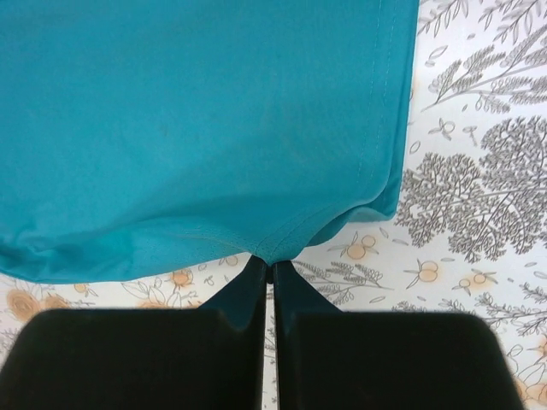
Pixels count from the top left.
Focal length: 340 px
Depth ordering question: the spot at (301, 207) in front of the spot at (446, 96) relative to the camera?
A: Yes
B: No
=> B
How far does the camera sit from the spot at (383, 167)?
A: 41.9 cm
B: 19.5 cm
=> B
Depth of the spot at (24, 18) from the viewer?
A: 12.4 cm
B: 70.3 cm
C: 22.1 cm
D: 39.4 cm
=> C
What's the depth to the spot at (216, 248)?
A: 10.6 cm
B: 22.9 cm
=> B
